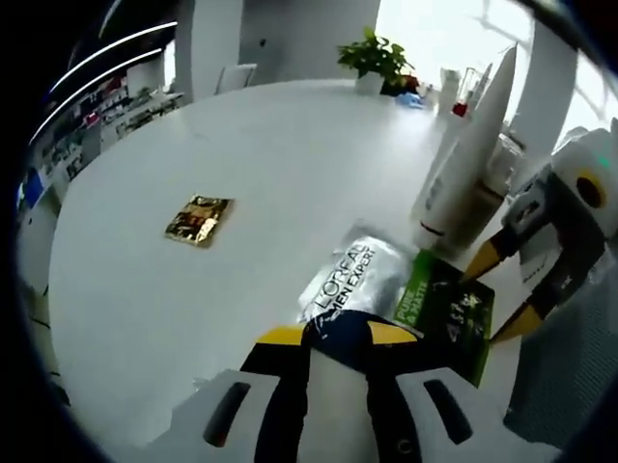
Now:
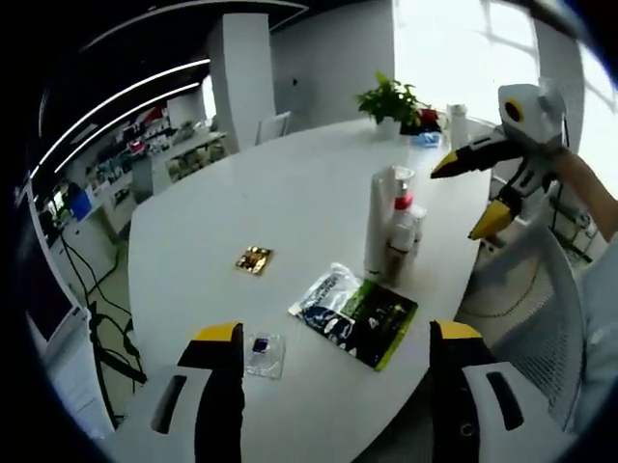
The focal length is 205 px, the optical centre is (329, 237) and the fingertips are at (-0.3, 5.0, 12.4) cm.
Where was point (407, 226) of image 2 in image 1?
[508, 163]
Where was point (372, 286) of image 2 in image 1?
[431, 262]
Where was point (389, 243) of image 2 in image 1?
[483, 184]
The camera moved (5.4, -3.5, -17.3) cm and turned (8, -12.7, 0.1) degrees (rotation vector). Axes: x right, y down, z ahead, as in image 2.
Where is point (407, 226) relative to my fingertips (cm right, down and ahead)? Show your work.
Match in image 1: (508, 163)
Lens distortion: too large to triangulate
Depth by eye ≈ 23.6 cm
Right of the camera ≈ 9.4 cm
Down from the camera ≈ -1.4 cm
From the fingertips = (right, down, depth) − fingertips = (9.4, -1.4, 23.6) − (-0.3, 5.0, 12.4) = (9.7, -6.4, 11.2) cm
Would closing now pinch that exact spot? no
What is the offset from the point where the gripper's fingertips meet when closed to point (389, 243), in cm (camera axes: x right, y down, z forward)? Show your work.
Match in image 1: (483, 184)
Lens distortion: too large to triangulate
Depth by eye ≈ 26.0 cm
Right of the camera ≈ 7.9 cm
Down from the camera ≈ 0.8 cm
From the fingertips = (right, down, depth) − fingertips = (7.9, 0.8, 26.0) − (-0.3, 5.0, 12.4) = (8.2, -4.2, 13.6) cm
Would closing now pinch that exact spot? no
